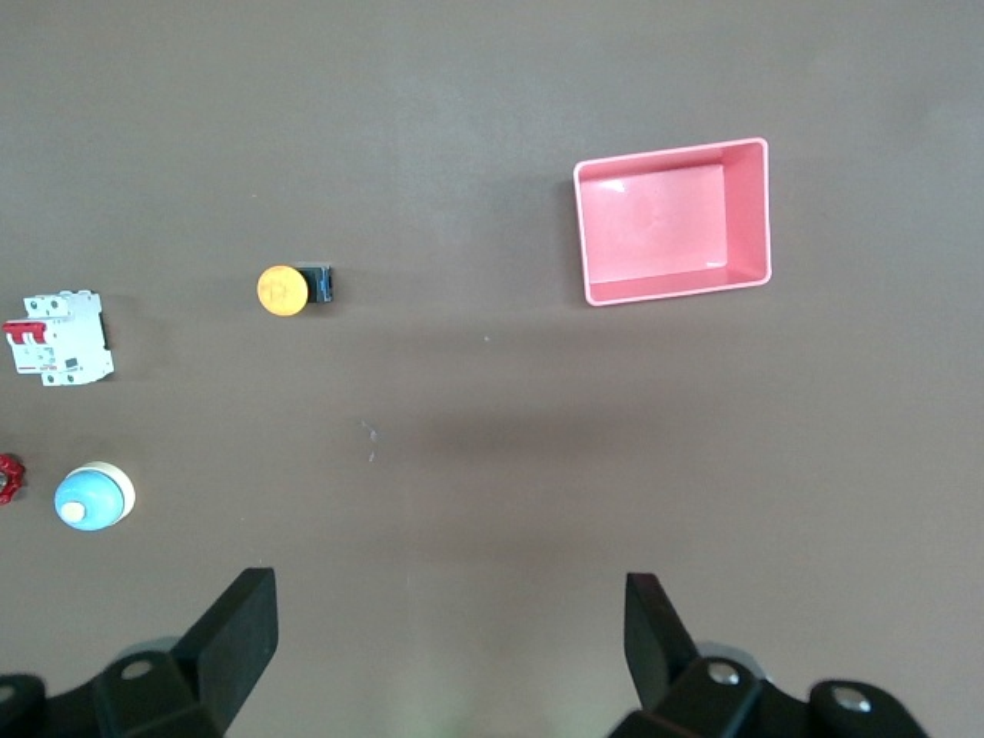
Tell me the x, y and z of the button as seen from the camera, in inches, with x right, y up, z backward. -6.5, 2.5, -18.0
